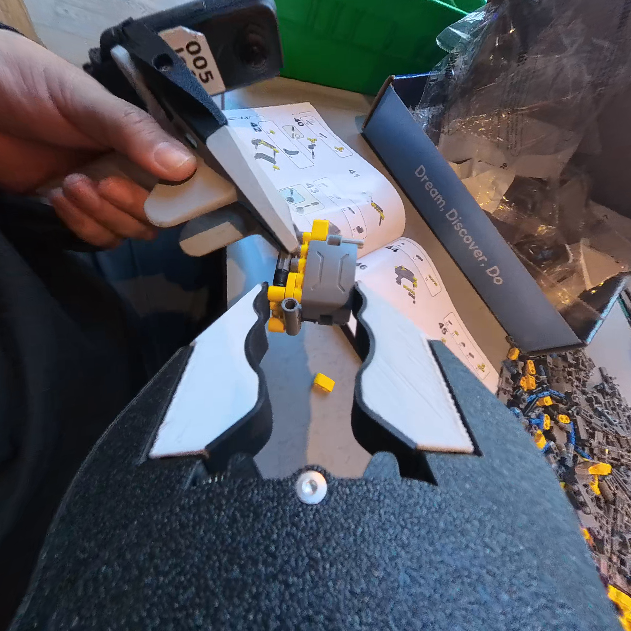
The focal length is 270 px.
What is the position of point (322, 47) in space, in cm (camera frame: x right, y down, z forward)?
(0.7, -28.2, 28.3)

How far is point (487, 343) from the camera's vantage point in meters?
0.289

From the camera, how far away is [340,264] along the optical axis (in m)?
0.132

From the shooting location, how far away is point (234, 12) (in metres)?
0.162

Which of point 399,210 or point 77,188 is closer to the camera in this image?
point 77,188

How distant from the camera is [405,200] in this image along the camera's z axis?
0.315 m

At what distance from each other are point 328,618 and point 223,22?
261mm

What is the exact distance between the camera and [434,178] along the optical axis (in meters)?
0.282

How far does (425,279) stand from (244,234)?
0.183 metres

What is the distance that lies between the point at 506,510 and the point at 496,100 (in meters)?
0.338

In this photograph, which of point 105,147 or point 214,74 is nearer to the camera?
point 105,147

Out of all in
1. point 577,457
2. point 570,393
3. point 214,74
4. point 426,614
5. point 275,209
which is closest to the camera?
point 426,614

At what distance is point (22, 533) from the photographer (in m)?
0.122

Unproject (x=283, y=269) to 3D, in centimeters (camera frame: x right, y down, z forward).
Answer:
(-1.6, -2.3, 13.6)

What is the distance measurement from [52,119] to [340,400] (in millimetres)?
229

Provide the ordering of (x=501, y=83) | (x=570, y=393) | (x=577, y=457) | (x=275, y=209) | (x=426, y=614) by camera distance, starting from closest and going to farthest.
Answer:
(x=426, y=614) → (x=275, y=209) → (x=501, y=83) → (x=577, y=457) → (x=570, y=393)

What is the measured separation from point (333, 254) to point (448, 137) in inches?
10.15

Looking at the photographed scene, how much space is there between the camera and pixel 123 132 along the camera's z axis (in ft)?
0.410

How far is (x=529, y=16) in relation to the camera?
0.215 metres

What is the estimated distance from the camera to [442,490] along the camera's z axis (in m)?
0.052

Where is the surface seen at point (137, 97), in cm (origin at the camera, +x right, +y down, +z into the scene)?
(-10.7, -13.1, 16.2)

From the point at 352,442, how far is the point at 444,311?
0.158 m
